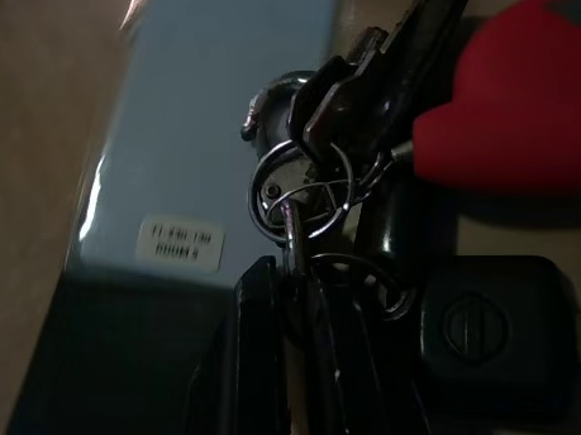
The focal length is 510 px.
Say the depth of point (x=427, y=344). 0.092 metres
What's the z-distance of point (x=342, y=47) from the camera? 0.128 metres
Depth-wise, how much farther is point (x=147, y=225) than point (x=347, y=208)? 0.042 metres
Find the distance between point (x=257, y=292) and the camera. 0.089 metres
